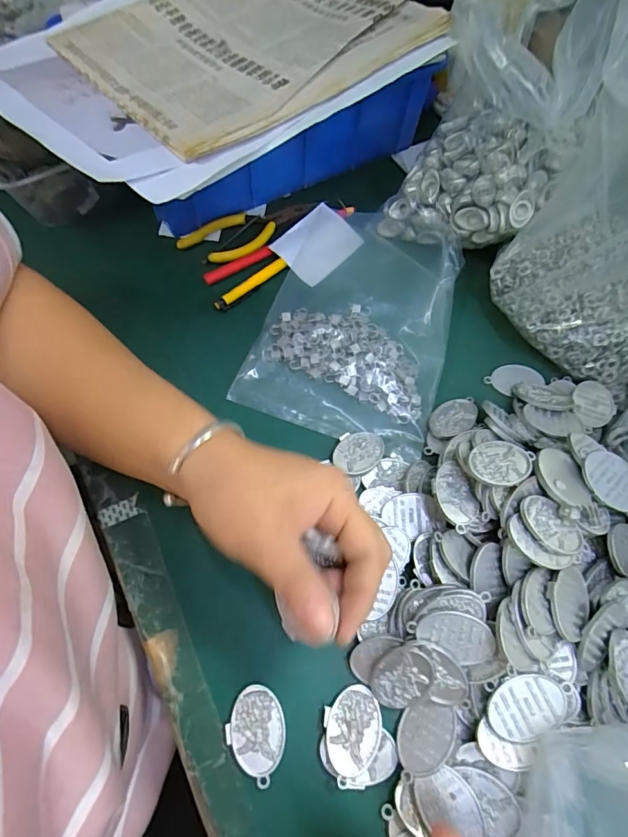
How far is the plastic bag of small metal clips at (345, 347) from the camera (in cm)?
36.0
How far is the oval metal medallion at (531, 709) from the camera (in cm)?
23.8
